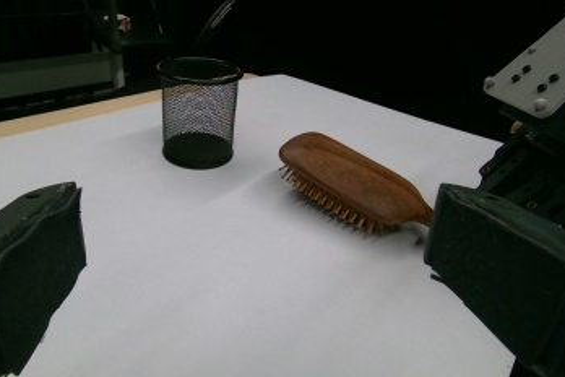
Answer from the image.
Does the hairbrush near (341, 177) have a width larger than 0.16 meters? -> No
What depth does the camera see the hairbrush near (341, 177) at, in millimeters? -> 318 millimeters
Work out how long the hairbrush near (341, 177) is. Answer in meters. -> 0.137 meters
